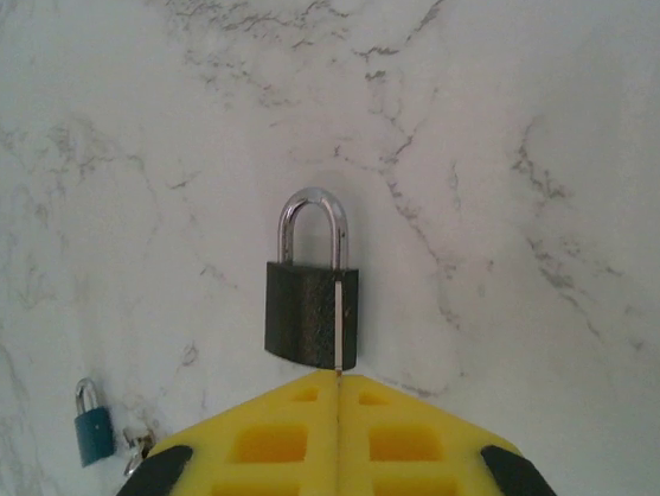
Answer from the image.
In a horizontally flipped copy of this photo, which side of the blue padlock seen at (94, 427) would the dark grey padlock seen at (313, 300) be on: right or left? left
Consider two claims. First: the dark grey padlock seen at (313, 300) is farther from the lens than the blue padlock seen at (94, 427). Second: the blue padlock seen at (94, 427) is farther from the lens than the dark grey padlock seen at (313, 300). Which one is wrong, the first claim or the second claim? the first claim
Which one, the dark grey padlock seen at (313, 300) or the blue padlock seen at (94, 427), is not the leftmost of the two? the dark grey padlock
If this scene were split into depth-ordered layers for compositing, would the layer for the dark grey padlock seen at (313, 300) sit above the layer for the blue padlock seen at (94, 427)? yes
